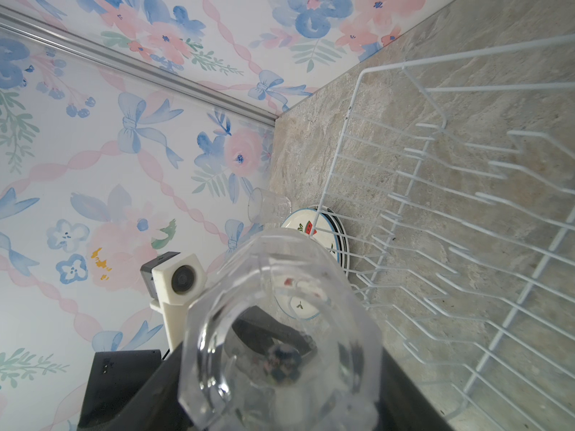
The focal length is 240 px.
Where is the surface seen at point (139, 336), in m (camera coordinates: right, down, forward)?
(-0.383, 0.291, 0.604)

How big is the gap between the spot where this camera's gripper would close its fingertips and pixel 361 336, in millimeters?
38

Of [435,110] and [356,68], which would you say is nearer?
[435,110]

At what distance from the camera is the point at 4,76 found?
0.475 metres

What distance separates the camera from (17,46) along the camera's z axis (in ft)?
1.595

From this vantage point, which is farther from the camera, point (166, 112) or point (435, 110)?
point (166, 112)

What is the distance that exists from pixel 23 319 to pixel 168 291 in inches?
22.71

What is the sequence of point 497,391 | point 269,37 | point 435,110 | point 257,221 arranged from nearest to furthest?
1. point 497,391
2. point 435,110
3. point 269,37
4. point 257,221

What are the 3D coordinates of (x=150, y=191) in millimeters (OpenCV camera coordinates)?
(-363, -58, 622)

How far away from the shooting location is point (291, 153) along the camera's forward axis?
2.162 feet

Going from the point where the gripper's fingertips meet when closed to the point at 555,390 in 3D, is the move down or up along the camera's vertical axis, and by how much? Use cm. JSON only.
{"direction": "down", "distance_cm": 9.2}

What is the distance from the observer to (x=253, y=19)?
1.433ft

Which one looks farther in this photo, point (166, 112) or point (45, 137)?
point (166, 112)

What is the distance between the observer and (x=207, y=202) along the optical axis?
0.706 m

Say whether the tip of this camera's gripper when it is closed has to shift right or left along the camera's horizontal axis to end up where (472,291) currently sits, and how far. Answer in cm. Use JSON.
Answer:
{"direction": "right", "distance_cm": 20.9}

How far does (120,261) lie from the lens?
581 mm

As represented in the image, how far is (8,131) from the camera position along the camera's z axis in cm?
47.6

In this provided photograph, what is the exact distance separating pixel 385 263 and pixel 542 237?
171 mm

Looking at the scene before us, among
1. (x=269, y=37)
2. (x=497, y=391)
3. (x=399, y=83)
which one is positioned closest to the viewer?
(x=497, y=391)

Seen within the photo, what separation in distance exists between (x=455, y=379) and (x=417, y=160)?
259 millimetres

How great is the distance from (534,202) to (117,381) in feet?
1.387

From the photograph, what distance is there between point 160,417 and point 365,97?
50.2 centimetres

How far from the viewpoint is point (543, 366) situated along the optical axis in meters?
0.231

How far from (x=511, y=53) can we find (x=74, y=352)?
0.906 metres

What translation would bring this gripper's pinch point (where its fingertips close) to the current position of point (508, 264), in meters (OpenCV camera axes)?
(0.232, -0.004, 0.166)

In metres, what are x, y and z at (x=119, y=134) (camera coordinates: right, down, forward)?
(-0.422, -0.191, 0.584)

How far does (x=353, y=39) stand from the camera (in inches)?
17.65
